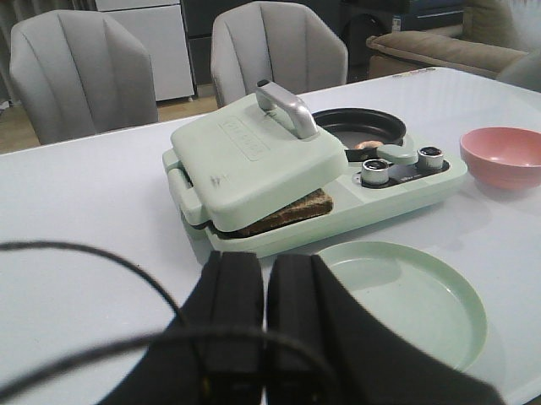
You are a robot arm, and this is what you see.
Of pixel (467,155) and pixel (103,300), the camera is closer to pixel (103,300).
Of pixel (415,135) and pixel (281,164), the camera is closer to pixel (281,164).
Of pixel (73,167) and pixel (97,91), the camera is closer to pixel (73,167).
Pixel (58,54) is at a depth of 1.53 m.
